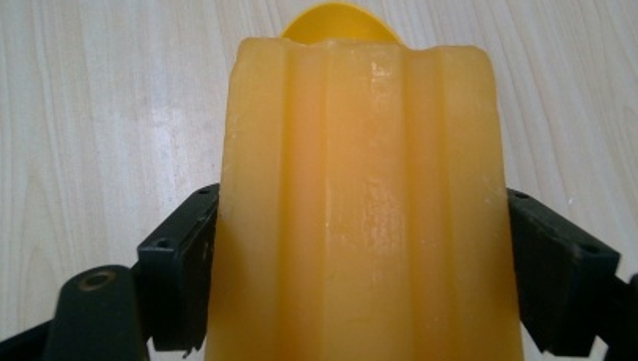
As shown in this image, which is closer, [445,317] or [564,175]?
[445,317]

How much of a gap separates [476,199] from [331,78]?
0.143ft

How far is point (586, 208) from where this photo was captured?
0.197m

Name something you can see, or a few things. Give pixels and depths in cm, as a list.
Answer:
- block (359, 183): 7.7 cm

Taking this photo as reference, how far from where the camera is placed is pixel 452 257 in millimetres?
74

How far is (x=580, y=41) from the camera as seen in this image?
0.210m

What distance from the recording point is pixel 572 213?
0.196m

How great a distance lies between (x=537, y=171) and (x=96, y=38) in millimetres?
276

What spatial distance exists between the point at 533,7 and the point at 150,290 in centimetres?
25.9

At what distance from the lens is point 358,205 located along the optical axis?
7.6cm

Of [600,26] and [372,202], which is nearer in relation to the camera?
[372,202]

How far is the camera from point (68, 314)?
5.4 cm

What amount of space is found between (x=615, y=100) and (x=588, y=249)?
20.4 cm

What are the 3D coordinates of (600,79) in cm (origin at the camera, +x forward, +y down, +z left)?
(20.7, -6.2, -17.4)

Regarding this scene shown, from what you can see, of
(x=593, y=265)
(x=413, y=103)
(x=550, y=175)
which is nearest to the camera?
(x=593, y=265)

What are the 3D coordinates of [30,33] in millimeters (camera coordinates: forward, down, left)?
(207, -89, 175)

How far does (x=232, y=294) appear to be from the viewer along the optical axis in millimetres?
74

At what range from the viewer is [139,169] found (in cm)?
19.6
